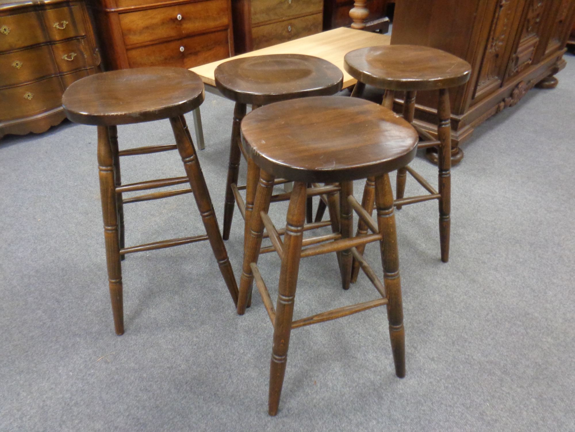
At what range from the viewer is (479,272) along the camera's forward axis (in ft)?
4.92

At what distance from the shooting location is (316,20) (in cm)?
384

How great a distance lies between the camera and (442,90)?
49.2 inches

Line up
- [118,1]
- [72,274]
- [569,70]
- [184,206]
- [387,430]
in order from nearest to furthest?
1. [387,430]
2. [72,274]
3. [184,206]
4. [118,1]
5. [569,70]

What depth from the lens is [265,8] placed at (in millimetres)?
3381

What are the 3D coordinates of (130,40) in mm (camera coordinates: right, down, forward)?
(-1125, -1250, 2750)

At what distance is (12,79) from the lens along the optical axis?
2287 millimetres

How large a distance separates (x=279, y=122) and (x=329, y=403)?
0.79 m

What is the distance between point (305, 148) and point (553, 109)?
109 inches

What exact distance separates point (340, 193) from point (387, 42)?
1729mm

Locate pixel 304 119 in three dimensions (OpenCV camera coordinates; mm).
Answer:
(39, -226, 899)

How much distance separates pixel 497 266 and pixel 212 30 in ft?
9.04

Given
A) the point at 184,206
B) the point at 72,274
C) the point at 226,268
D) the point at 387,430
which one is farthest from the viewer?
the point at 184,206

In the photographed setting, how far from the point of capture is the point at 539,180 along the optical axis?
6.66 feet

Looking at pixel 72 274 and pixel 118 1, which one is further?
pixel 118 1

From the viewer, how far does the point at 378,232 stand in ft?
3.11

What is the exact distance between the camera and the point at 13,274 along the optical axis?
152 cm

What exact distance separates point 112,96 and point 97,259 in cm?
82

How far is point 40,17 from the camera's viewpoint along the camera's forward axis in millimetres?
2248

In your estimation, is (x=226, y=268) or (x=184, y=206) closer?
(x=226, y=268)

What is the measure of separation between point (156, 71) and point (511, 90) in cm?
226

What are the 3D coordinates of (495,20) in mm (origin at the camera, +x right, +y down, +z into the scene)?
(966, -907, 1787)

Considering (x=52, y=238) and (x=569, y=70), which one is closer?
(x=52, y=238)
